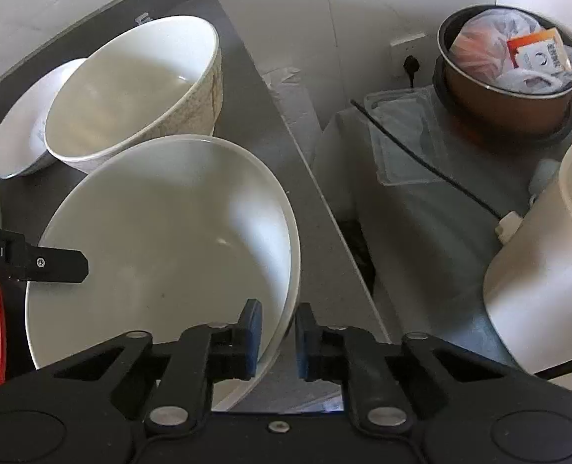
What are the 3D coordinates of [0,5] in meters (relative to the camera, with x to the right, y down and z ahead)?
(-0.389, -0.306, 0.317)

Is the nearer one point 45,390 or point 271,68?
point 45,390

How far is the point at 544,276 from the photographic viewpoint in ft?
0.879

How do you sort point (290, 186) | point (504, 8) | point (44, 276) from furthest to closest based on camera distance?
point (504, 8)
point (290, 186)
point (44, 276)

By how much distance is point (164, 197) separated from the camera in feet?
0.625

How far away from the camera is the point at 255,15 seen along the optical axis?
500 millimetres

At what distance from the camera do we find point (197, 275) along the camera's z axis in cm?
19.7

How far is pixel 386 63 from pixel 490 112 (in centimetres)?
29.7

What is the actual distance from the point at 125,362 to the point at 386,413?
0.055 metres

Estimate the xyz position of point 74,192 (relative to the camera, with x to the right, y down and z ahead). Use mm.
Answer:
(-110, -20, 171)

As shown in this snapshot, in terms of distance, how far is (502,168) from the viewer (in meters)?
0.482

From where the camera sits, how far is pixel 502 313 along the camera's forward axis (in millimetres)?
369

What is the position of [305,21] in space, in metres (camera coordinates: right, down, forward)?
(0.034, -0.344, 0.535)

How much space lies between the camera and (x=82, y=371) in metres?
0.071

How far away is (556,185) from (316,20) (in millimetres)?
467

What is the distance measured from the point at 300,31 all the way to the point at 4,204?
0.509 meters

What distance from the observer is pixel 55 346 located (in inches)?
5.75

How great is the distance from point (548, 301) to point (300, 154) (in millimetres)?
258

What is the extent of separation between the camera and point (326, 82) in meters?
0.668

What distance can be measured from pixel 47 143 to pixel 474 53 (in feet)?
1.757

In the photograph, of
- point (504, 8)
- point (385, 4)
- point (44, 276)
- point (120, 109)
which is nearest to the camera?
point (44, 276)

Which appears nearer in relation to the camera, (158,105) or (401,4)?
(158,105)
